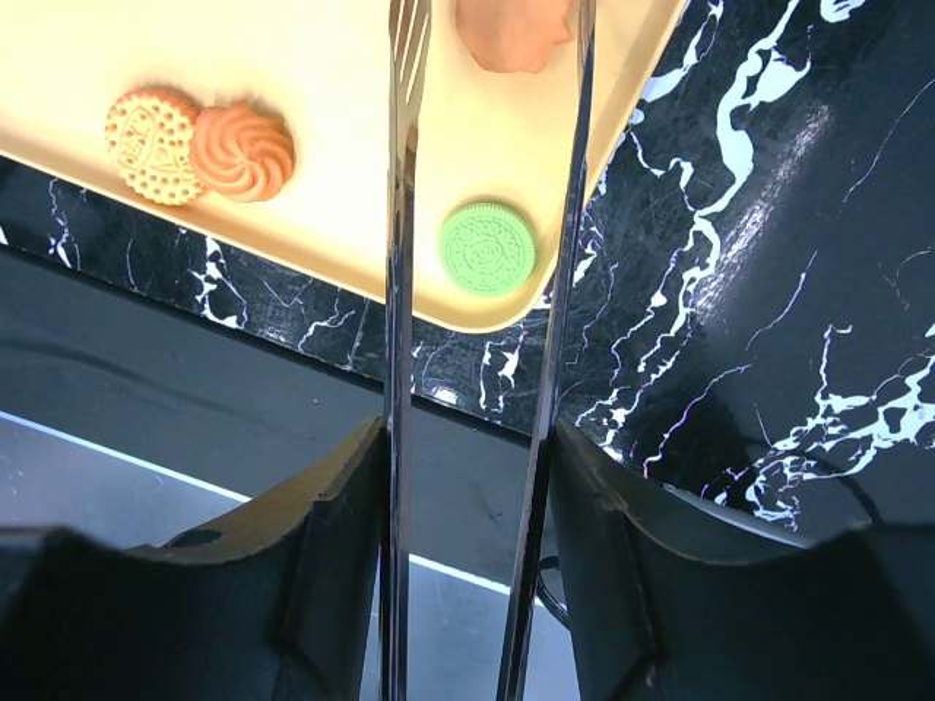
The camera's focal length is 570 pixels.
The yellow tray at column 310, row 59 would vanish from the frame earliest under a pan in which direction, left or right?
right
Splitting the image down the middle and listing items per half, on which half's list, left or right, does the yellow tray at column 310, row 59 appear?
left
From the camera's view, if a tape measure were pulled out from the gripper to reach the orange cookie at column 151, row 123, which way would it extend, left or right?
left
